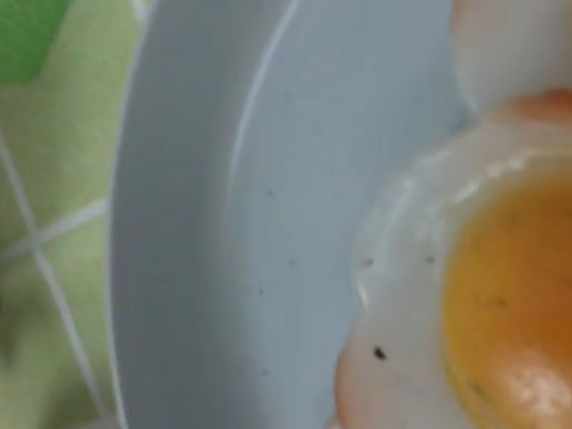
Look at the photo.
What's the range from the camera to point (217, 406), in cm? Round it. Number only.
18

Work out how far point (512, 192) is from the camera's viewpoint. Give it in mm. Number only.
131

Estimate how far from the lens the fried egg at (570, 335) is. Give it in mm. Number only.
121

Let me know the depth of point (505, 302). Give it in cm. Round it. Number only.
13

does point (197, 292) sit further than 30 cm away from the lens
no

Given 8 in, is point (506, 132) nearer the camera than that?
yes

